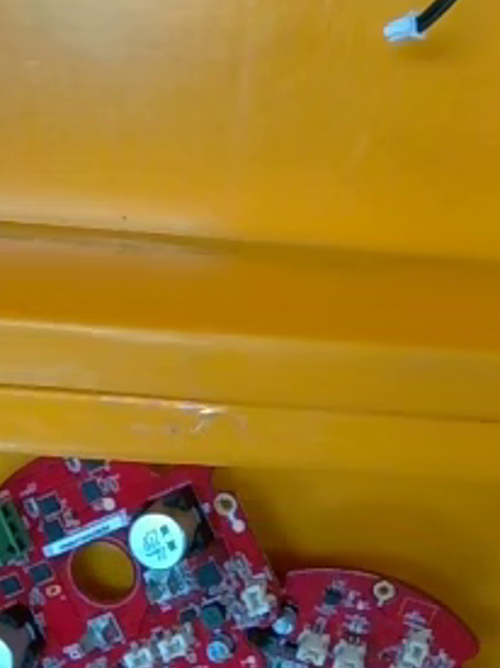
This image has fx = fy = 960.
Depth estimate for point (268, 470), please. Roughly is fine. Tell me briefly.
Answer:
Maybe 271 mm.
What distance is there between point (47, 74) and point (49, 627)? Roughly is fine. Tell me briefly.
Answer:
Close to 154 mm.
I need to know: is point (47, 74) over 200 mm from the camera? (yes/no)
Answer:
yes
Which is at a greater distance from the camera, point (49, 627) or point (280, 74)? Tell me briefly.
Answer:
Looks like point (49, 627).
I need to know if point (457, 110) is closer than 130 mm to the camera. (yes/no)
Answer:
no
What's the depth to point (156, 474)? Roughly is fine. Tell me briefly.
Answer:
Close to 269 mm.
